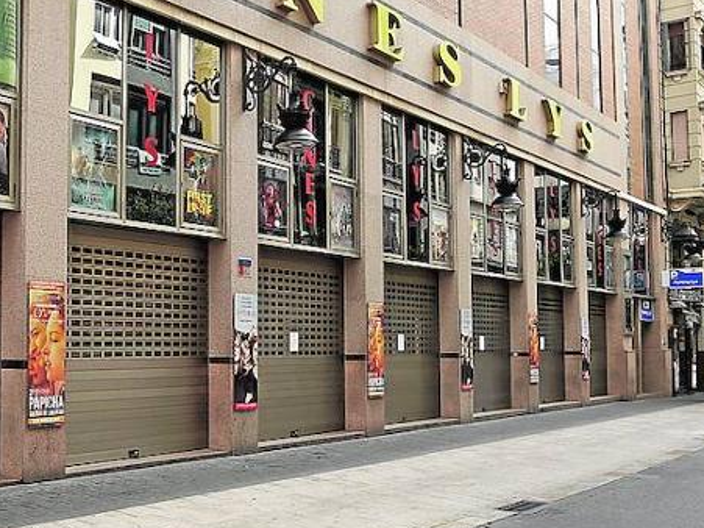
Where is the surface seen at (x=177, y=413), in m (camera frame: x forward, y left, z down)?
(13.43, 2.66, 2.25)

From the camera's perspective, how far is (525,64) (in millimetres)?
26160

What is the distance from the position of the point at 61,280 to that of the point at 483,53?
49.4 feet

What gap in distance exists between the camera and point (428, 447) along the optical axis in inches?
638

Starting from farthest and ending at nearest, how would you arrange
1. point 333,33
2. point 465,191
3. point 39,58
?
point 465,191 > point 333,33 > point 39,58

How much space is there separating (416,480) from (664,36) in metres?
33.8

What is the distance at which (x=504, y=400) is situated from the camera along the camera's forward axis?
24.7m

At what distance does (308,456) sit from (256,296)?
106 inches

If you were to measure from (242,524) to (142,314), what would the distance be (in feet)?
15.9

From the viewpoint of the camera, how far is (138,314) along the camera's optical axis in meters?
12.9

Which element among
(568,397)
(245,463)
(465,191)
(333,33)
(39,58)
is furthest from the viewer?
(568,397)

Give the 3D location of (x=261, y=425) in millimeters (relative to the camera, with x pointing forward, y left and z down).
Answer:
(15222, 1569, 2727)

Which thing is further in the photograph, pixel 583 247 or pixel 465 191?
pixel 583 247

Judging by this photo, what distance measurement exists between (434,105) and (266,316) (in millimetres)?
7485

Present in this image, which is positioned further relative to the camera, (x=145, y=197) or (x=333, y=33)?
(x=333, y=33)

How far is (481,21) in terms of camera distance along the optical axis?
2403cm

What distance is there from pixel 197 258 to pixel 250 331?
4.72 ft

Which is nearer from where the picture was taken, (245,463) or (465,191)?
(245,463)

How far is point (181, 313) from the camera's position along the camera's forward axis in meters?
13.7

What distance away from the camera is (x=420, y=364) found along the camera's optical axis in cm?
2078

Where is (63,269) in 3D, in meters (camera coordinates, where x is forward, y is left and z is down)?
(10.98, 3.62, 0.07)

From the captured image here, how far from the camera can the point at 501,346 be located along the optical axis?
25.0 m

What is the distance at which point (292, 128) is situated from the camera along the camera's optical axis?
13.6m
